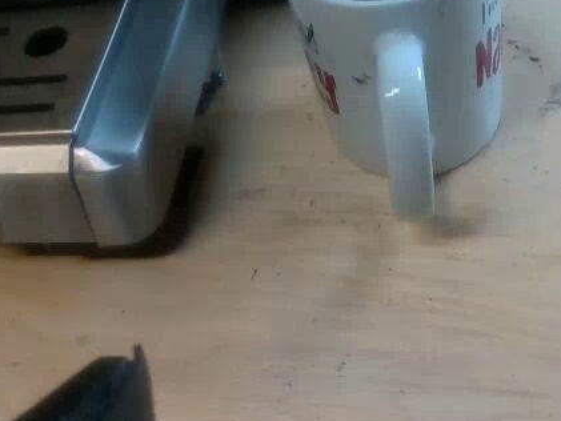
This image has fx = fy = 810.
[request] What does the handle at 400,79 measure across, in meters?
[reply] 0.015 m
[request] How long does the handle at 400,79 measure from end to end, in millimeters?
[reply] 67 mm
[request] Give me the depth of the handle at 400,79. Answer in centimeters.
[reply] 27.0 cm
